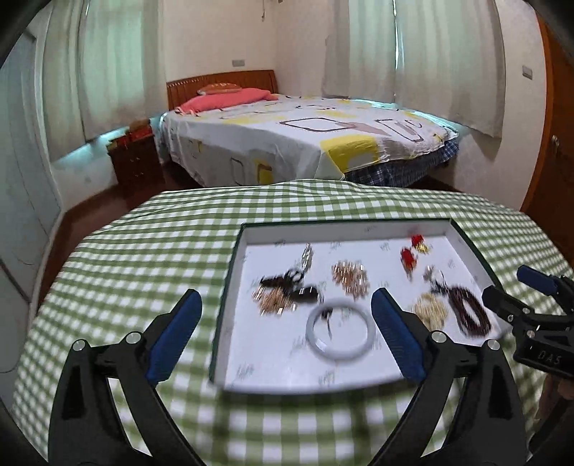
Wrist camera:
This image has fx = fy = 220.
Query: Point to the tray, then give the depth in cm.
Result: (230,287), 22.1 cm
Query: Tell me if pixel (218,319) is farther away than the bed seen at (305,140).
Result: No
